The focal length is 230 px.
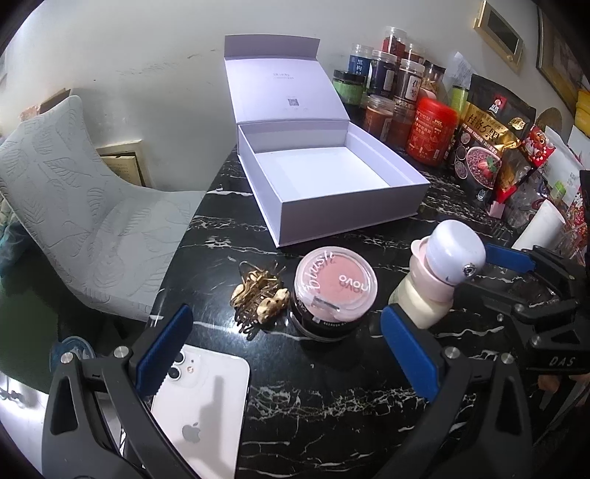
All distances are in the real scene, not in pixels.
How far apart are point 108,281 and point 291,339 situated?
57.3cm

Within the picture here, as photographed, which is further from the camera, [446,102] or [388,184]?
[446,102]

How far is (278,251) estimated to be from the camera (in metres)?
0.243

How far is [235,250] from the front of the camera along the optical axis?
0.239 metres

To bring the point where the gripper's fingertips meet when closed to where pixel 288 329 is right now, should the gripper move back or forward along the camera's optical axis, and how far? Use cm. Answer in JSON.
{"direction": "forward", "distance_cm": 5.3}

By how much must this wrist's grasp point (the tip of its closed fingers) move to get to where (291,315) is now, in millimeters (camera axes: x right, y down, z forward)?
(3, 33, 56)

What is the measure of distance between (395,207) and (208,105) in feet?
1.991

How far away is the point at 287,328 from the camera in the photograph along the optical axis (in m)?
0.184

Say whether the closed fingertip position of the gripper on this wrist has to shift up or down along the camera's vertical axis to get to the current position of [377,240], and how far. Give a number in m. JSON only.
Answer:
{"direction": "up", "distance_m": 0.030}

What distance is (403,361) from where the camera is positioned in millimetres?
79

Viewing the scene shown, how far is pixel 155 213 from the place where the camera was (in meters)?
0.667

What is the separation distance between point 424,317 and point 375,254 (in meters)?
0.107

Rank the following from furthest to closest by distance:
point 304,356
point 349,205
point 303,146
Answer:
point 303,146
point 349,205
point 304,356

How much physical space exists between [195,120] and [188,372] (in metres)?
0.701

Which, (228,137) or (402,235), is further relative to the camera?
(228,137)

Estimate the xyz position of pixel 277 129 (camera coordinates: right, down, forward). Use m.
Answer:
(-0.019, -0.190, 0.372)

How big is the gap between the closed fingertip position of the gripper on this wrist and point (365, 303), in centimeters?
5.2

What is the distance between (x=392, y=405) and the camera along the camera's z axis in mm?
135

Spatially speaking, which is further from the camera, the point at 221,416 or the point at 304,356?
the point at 304,356

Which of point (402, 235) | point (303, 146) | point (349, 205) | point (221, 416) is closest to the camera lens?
point (221, 416)

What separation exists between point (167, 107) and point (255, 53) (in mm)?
363

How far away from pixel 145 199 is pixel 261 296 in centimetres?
75.5

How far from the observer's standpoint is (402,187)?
25.1 cm

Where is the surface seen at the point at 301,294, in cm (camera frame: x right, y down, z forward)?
(0.8, 3.7, 14.1)

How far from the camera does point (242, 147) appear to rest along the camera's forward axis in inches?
13.17

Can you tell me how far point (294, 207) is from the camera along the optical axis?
213 mm

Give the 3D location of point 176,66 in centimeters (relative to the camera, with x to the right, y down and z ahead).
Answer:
(-33.4, -51.1, 47.5)
